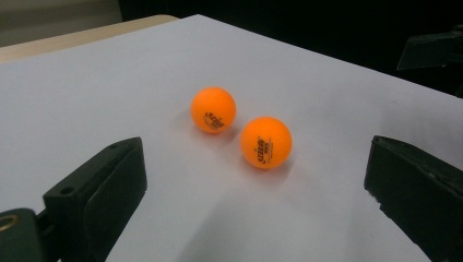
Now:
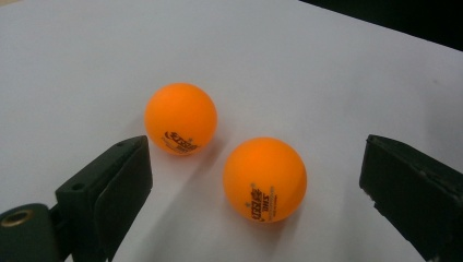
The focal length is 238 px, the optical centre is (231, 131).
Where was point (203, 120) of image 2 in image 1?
[228, 108]
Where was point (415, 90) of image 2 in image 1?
[377, 106]
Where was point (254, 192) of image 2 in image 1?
[260, 141]
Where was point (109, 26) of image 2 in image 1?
[156, 59]
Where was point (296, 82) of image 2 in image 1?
[289, 98]
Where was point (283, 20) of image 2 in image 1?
[281, 58]
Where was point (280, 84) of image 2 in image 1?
[277, 98]
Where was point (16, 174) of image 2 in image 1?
[108, 139]
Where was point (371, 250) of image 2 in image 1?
[336, 192]
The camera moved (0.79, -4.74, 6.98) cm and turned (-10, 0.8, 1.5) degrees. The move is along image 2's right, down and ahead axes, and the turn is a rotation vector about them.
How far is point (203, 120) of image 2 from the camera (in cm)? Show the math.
In image 1: (228, 108)
Lens distortion: small
With the camera's turn undone = (228, 108) rotated by (10, -0.8, -1.5) degrees = (223, 65)
Disparity in y = 65 - 120 = -55 px
Pixels from centre = 65 - 131 = -66 px
Depth = (focal length * move down - pixels from centre * move ahead) / disparity = (238 * (-4.74) - (-66) * 6.98) / (-55) = (-1128.12 - (-460.68)) / (-55) = -667.44 / (-55) = 12.1 cm
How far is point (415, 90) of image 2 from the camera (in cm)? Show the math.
In image 1: (377, 106)
Lens distortion: small
With the camera's turn undone = (377, 106) rotated by (10, -0.8, -1.5) degrees = (376, 59)
Disparity in x = 376 - 415 = -39 px
Pixels from centre = 376 - 231 = 145 px
Depth = (focal length * move right - pixels from centre * move ahead) / disparity = (238 * 0.79 - 145 * 6.98) / (-39) = (188.02 - 1012.1) / (-39) = -824.08 / (-39) = 21.1 cm
